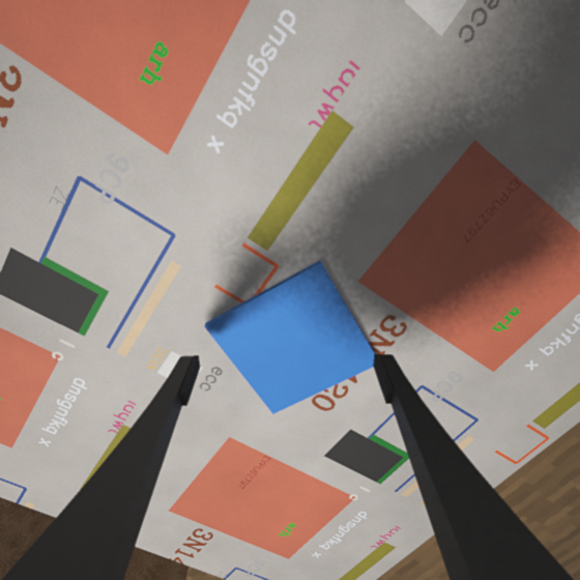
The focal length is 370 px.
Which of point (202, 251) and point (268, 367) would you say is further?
point (268, 367)

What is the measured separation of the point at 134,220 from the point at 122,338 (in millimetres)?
58

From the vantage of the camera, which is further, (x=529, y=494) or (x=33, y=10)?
(x=529, y=494)

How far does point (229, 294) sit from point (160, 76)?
0.088 metres

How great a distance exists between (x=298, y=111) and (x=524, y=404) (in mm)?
186

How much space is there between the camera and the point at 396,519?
23.5 centimetres

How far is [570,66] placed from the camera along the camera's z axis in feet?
0.442

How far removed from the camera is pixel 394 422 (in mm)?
202

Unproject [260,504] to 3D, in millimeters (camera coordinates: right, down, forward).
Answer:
(-18, 130, 227)

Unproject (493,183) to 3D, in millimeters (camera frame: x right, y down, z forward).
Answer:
(82, -43, 151)

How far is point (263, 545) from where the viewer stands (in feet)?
0.797

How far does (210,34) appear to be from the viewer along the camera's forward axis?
0.128m

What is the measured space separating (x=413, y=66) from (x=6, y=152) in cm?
15.4

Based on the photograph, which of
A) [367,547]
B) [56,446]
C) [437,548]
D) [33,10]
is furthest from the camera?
[437,548]

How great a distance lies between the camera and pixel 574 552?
5.726 feet

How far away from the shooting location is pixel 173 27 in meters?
0.127

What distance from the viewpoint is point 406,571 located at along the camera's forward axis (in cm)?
177.5
